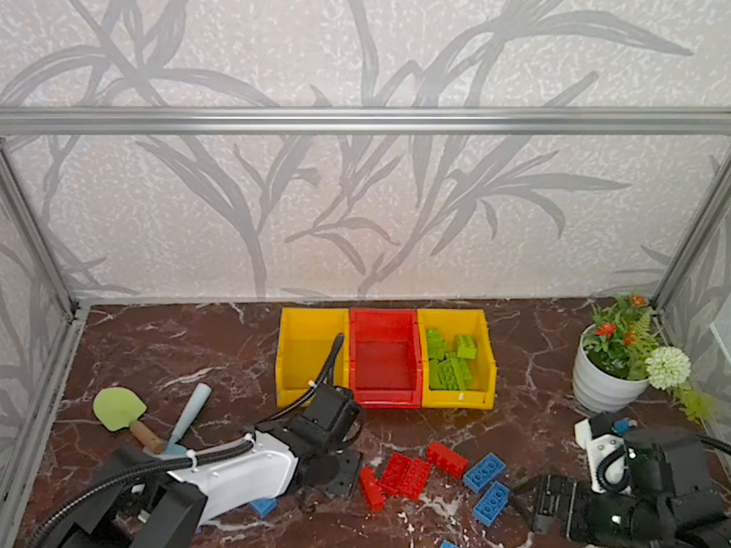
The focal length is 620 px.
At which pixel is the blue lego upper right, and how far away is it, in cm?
(477, 477), 96.6 cm
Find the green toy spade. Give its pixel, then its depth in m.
(115, 407), 1.072 m
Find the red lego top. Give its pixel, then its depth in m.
(442, 456), 0.986 m
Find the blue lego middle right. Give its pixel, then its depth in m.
(490, 507), 0.934 m
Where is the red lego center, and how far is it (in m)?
(404, 476), 0.968 m
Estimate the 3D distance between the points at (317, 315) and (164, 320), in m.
0.315
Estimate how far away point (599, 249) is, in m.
1.188
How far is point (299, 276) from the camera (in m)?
1.224
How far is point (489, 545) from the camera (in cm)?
91.7
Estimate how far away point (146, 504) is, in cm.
54.4
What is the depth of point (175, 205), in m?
1.100
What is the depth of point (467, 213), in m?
1.124
